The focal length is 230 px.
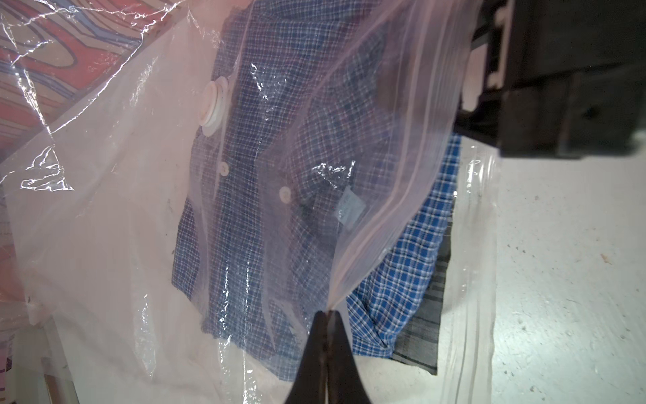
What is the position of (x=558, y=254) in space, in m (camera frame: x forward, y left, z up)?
(0.181, -0.190, -0.042)

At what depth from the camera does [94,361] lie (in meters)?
0.30

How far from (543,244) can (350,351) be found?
0.21 m

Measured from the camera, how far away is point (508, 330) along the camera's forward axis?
18.7 centimetres

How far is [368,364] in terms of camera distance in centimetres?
21.1

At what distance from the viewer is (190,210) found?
0.26 m

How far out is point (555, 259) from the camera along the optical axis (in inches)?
7.16

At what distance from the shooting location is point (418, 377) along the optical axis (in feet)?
0.66

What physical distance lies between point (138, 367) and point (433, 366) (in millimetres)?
349

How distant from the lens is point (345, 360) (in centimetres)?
6.8

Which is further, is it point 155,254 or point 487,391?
point 155,254

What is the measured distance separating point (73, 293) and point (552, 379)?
22.09 inches

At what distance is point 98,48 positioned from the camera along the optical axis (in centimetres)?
32.8

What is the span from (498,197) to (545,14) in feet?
0.52

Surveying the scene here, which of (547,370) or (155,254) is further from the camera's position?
(155,254)

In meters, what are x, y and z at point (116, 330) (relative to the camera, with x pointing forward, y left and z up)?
(0.298, 0.272, -0.162)

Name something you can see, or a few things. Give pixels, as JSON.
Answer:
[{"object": "round white valve", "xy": [213, 105]}, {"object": "folded blue-and-white checked shirt", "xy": [280, 147]}]

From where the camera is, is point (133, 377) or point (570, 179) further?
point (133, 377)
